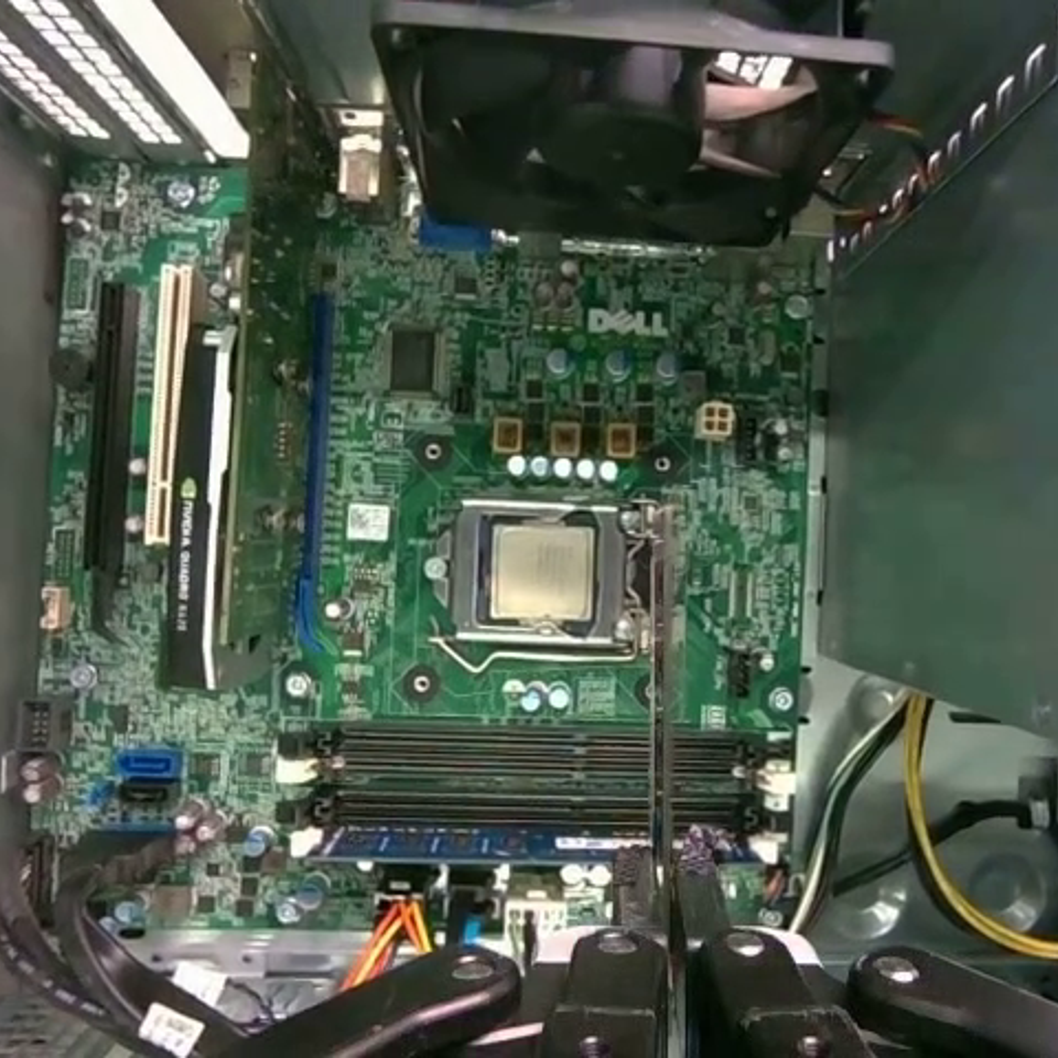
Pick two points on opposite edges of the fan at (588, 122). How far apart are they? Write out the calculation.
True size ≈ 9.5 cm
Opposite edges: (402, 122), (858, 122)
Apparent size = 858 − 402 = 456 px
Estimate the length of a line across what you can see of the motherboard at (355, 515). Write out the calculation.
True size ≈ 24.4 cm
Opposite edges: (49, 492), (803, 550)
Apparent size = √((803 − 49)² + (550 − 492)²) = 756 px
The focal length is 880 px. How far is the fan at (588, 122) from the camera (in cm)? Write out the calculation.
Depth = focal length × true size / apparent size = 880 × 9.5 / 456 = 18.3 cm
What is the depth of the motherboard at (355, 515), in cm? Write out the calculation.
Depth = focal length × true size / apparent size = 880 × 24.4 / 756 = 28.4 cm
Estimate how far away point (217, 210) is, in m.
0.280
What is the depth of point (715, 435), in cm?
28.3
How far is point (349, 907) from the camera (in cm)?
27.9
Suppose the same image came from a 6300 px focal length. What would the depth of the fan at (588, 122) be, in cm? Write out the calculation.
Depth = focal length × true size / apparent size = 6300 × 9.5 / 456 = 131.2 cm
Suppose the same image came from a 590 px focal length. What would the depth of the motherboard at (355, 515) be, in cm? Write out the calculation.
Depth = focal length × true size / apparent size = 590 × 24.4 / 756 = 19.0 cm
